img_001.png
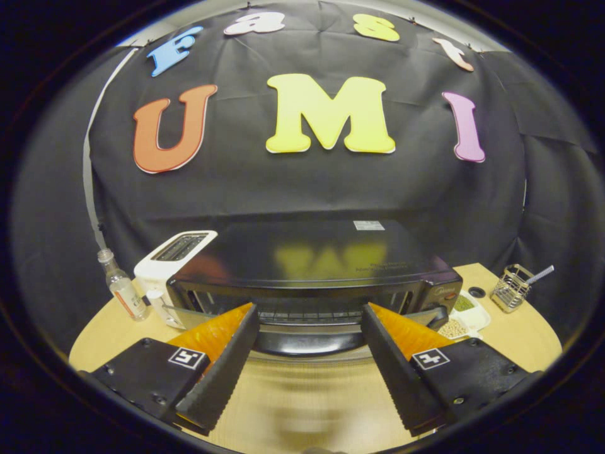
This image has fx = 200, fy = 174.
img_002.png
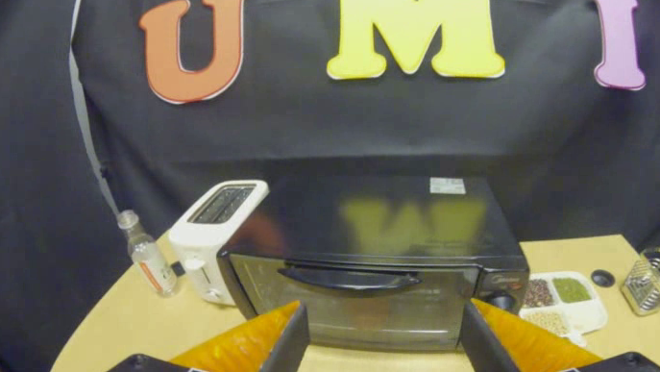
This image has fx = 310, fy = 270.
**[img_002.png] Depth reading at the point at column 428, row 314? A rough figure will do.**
300 millimeters

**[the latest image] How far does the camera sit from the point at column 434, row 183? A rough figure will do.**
440 millimeters

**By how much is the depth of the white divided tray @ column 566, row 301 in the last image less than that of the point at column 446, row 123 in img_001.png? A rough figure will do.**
89 millimeters

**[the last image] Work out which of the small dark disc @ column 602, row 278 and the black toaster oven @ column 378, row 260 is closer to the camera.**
The black toaster oven

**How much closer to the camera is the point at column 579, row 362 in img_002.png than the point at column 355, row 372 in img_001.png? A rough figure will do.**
165 millimeters

